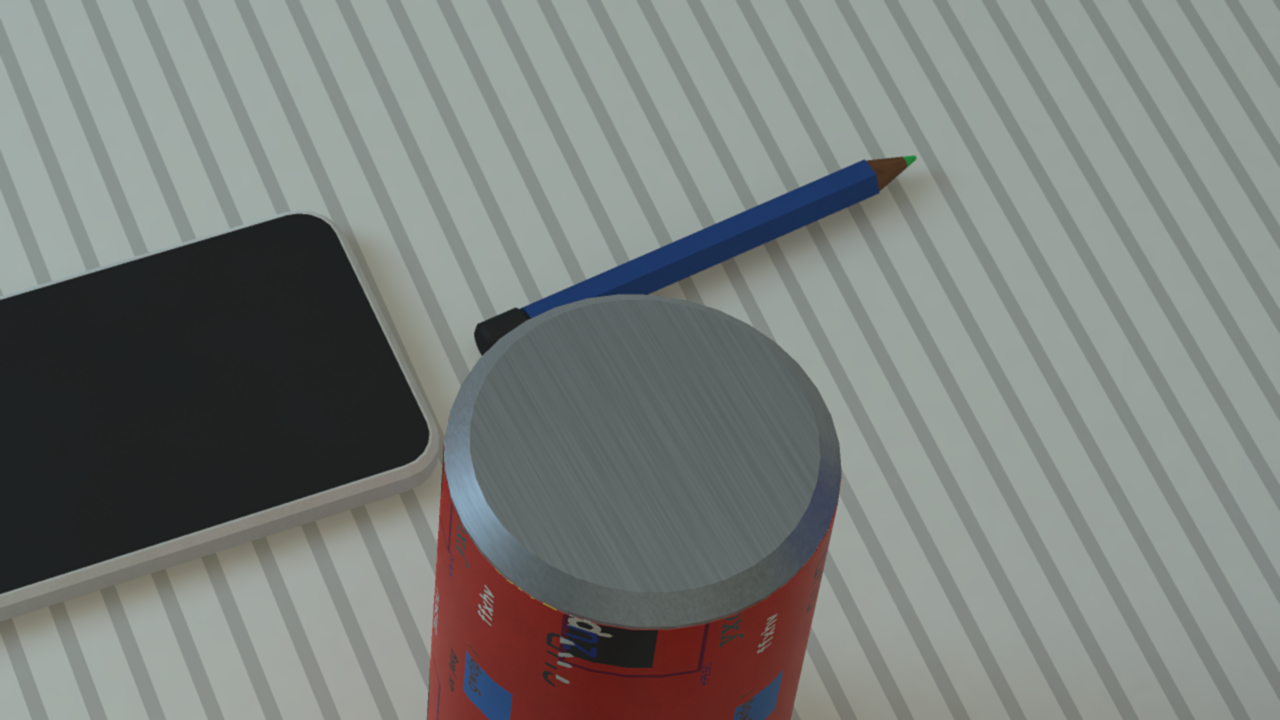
Input: distance camera the pencil at x=713, y=242
Output: 79.5cm
Input: how far away is the surface at x=196, y=319 from the camera in this shot
Output: 77.5cm
Input: Which sits closer to the camera, the surface at x=1029, y=569 or the surface at x=574, y=311, in this frame?
Output: The surface at x=574, y=311
Input: Say whether the surface at x=442, y=418 sits closer to the lens than the surface at x=546, y=554 does. Write 1 for yes and 0 for no.
Output: 0
Input: Range to the surface at x=575, y=429?
Output: 62.9cm
